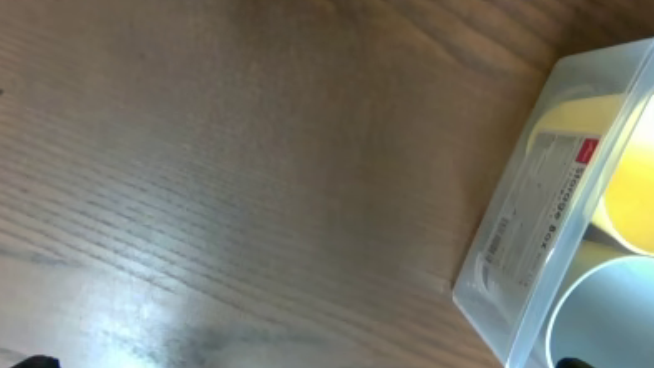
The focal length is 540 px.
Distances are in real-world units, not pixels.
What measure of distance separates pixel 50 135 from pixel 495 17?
0.254 metres

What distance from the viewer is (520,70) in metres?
0.321

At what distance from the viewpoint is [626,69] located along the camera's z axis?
25.0 centimetres

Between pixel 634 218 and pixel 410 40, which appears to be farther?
pixel 410 40

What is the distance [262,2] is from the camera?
0.949 feet

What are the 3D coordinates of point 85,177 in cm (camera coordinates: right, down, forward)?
(-13.2, -0.4, 28.8)

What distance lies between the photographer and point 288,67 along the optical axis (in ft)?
0.976

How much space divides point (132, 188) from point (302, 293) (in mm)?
116

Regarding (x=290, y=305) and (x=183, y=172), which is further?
(x=290, y=305)

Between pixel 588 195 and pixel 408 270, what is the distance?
12.5 centimetres

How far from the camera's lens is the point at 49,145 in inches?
11.10

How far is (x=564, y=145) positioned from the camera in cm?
26.8

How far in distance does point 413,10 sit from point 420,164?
0.282ft

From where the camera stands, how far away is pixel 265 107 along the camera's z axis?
299 mm

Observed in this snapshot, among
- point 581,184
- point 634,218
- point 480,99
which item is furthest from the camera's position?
point 480,99

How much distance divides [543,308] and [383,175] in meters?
0.119

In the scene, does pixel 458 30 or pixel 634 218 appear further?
pixel 458 30

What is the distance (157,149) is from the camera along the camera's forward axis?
11.52 inches

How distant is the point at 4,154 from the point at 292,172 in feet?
0.510

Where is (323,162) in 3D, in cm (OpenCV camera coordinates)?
(-0.3, -1.2, 31.0)

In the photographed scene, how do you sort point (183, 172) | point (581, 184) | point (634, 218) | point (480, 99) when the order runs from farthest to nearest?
point (480, 99) > point (183, 172) > point (634, 218) > point (581, 184)

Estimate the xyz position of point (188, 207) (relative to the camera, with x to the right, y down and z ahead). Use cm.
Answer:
(-7.8, 1.3, 30.1)

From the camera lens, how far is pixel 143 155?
0.292 meters
